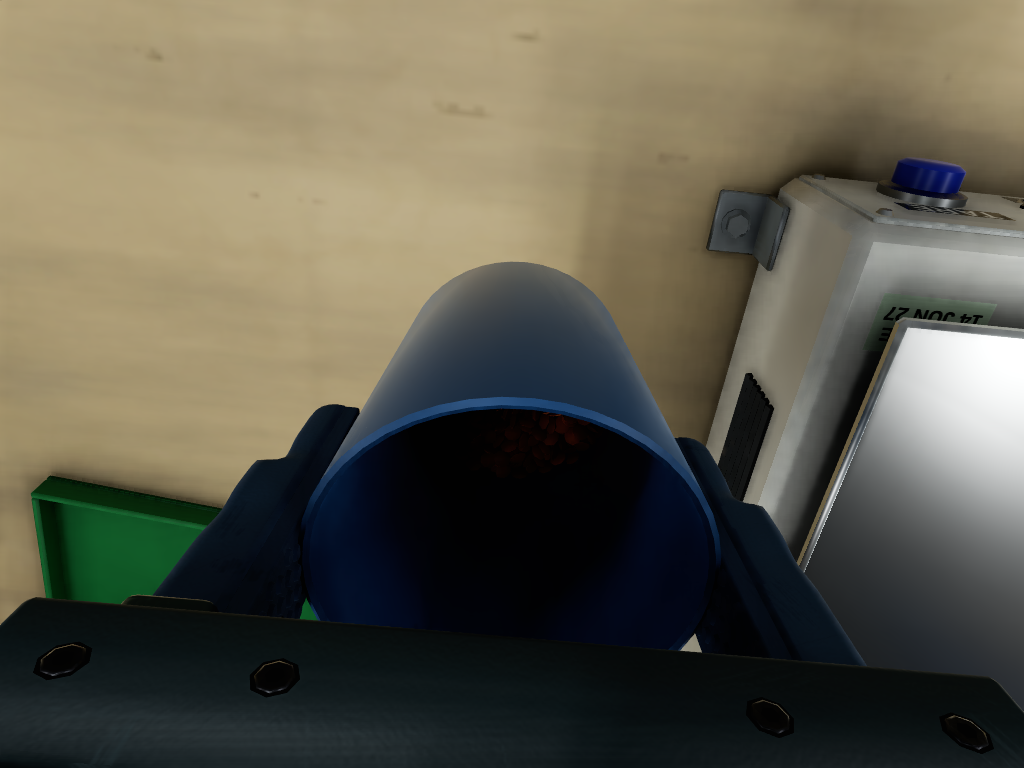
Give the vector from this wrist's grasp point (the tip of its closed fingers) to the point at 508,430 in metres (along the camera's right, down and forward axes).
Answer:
(0.000, -0.005, 0.023)

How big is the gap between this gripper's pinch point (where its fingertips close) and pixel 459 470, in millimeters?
29

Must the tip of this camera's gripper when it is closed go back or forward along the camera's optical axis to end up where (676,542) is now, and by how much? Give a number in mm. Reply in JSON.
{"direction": "back", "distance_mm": 31}

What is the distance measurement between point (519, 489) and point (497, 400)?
9.3 centimetres

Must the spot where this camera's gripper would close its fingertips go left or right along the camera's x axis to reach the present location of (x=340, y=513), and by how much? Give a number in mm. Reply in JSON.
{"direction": "left", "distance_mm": 33}

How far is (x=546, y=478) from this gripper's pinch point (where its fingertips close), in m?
0.030

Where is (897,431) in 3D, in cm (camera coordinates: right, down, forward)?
(13.3, 1.6, 22.6)

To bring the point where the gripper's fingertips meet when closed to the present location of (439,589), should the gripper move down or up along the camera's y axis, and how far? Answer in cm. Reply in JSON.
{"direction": "down", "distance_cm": 2.9}

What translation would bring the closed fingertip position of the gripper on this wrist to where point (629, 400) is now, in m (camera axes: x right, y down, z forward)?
(0.021, -0.015, -0.051)

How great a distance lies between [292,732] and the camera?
0.060 meters

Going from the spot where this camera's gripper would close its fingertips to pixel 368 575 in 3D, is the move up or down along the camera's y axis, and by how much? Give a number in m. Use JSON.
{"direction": "down", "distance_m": 0.022}

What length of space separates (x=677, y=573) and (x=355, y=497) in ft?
0.223

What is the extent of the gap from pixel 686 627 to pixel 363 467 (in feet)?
0.242

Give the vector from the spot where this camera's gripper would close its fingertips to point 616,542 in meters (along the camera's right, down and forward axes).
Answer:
(0.025, 0.019, -0.008)

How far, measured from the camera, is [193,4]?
265 mm

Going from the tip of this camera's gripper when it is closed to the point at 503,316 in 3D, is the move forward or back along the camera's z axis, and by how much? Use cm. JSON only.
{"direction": "back", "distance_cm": 3.0}

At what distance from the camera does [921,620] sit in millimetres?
270

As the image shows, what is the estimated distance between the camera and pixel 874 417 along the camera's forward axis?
0.735 feet

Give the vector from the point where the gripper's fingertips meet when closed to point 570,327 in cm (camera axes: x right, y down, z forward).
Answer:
(1.3, -3.0, -3.0)

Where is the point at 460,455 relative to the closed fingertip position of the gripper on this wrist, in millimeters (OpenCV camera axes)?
(-14, 2, 24)
